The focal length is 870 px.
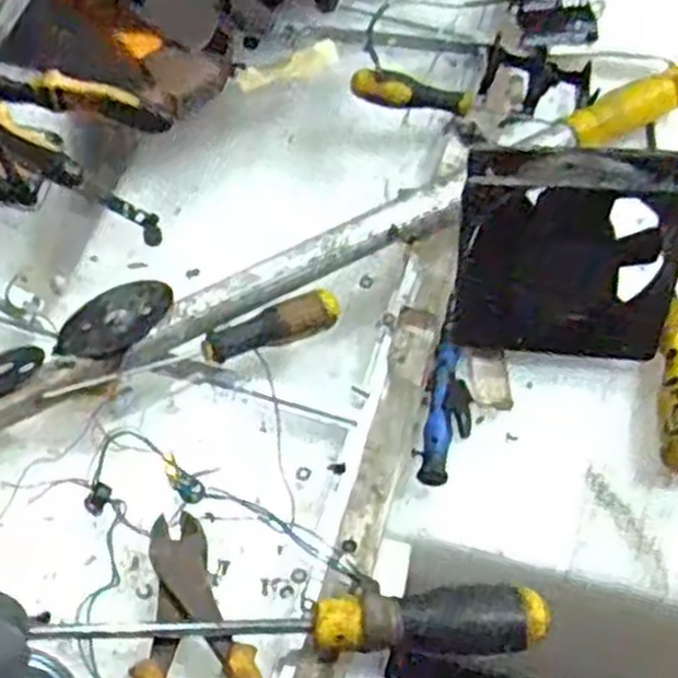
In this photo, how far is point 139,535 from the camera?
1.512 feet

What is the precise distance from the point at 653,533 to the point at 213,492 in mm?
243

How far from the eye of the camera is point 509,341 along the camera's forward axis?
0.550m

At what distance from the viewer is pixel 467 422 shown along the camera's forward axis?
20.87 inches

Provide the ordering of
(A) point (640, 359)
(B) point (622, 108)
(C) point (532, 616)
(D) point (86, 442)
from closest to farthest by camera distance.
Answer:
(C) point (532, 616)
(D) point (86, 442)
(A) point (640, 359)
(B) point (622, 108)

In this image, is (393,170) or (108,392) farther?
(393,170)

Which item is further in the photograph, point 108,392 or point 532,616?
point 108,392

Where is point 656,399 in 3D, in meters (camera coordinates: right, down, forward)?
(0.184, 0.036, 0.518)

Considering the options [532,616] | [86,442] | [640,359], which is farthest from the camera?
[640,359]

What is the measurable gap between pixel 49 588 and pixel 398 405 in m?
0.224

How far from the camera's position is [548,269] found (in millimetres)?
531

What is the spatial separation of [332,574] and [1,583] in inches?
6.91

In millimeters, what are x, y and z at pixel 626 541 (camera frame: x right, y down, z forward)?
(158, 112, 483)

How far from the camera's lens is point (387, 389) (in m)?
0.525

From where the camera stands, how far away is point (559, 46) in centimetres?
68.3

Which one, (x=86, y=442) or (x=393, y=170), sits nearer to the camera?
(x=86, y=442)

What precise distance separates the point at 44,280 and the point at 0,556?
0.586 ft

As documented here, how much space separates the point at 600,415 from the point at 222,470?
225mm

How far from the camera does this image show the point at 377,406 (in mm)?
518

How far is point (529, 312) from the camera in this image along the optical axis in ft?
1.780

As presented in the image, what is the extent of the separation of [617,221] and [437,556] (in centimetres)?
21.1

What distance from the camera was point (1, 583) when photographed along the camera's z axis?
1.436ft

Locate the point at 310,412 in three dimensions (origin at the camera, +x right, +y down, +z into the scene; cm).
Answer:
(-1.7, 4.4, 51.0)
